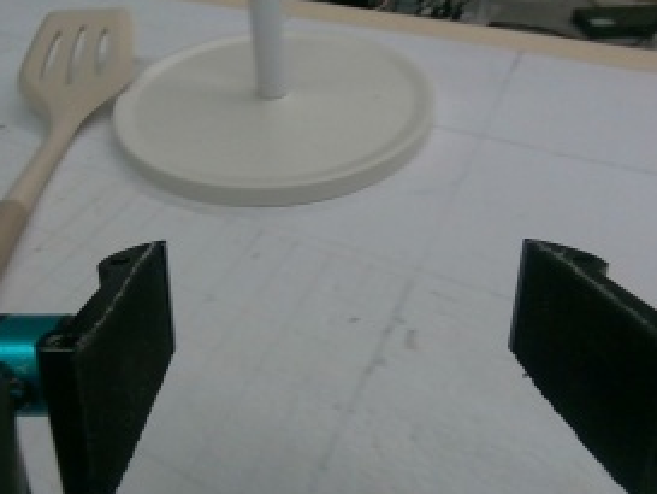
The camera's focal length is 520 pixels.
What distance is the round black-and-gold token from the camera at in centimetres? I can't tell, because I don't see any round black-and-gold token.
Which one is more in the foreground, the spot at (468, 42) or the spatula? Should be the spatula.
Camera-to-spot at (335, 442) range in centimetres? The camera is 18.4 centimeters from the spot at (335, 442).
I want the depth gap: how far behind the spot at (311, 287) is the spot at (508, 73) in centimetres? The spot at (508, 73) sits 15.2 centimeters further back.
